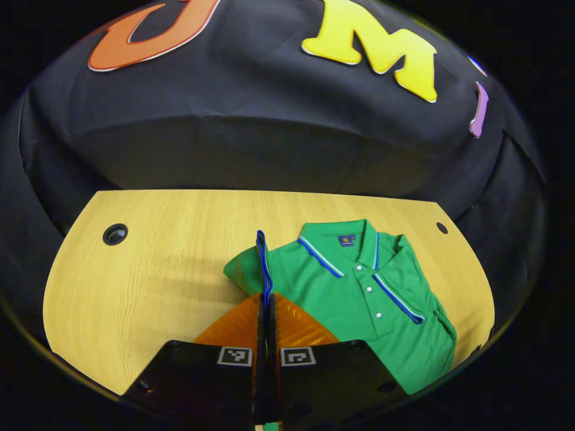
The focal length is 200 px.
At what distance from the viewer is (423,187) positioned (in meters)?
0.488

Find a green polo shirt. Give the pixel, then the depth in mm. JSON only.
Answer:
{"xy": [368, 293], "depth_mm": 247}

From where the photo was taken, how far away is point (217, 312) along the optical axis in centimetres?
19.3

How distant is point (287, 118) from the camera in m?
0.287

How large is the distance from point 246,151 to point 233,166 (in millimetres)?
42

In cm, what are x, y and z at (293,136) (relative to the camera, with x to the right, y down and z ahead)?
(1.4, -16.0, 31.5)

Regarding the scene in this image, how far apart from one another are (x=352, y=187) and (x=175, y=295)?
43.4 centimetres

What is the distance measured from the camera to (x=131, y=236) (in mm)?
235

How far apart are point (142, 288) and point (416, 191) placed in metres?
0.698

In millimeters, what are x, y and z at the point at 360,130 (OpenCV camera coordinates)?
(146, -188, 321)

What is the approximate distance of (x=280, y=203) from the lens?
0.380 meters

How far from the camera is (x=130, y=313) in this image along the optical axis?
147 mm

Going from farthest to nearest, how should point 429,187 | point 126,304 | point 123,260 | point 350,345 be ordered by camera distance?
point 429,187 → point 123,260 → point 126,304 → point 350,345

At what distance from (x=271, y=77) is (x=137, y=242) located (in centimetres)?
36.9

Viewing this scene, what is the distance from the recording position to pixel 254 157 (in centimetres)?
33.6

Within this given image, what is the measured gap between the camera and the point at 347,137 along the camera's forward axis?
1.090ft

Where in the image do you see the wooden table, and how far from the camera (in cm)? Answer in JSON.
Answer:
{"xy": [157, 269], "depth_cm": 21.3}

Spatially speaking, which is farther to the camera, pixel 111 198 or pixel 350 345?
pixel 111 198

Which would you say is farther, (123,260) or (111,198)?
(111,198)
